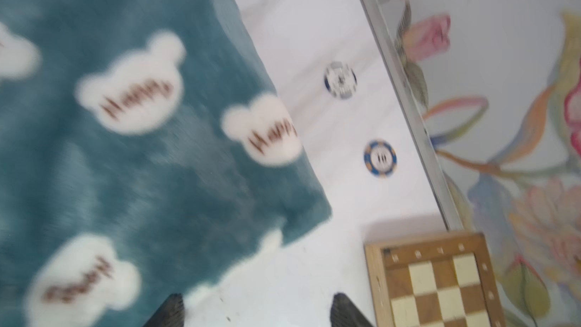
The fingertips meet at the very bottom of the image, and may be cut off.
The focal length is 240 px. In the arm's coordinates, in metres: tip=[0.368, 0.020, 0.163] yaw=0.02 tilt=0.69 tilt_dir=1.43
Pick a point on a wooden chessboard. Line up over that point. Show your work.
Wooden chessboard: pixel (439, 300)
Going straight down, the gripper lands at: (237, 261)
Gap right in the picture: about 0.194 m
Gap up in the picture: about -0.032 m
Picture right, in the arm's axes = (cos(yaw), sin(yaw)) = (cos(0.02), sin(0.02)) = (1.000, 0.020)
Picture up, in the arm's axes = (-sin(yaw), cos(yaw)) = (-0.020, 1.000)
Move = gap right * picture right + gap up * picture up = 0.194 * (1.000, 0.020) + (-0.032) * (-0.020, 1.000) = (0.195, -0.028) m
Target = tip + move = (0.368, 0.020) + (0.195, -0.028) = (0.563, -0.008) m
Distance to move = sqrt(0.195^2 + (-0.028)^2) = 0.197 m
Already lined up (within 0.02 m)? 0.197 >= 0.02, so no
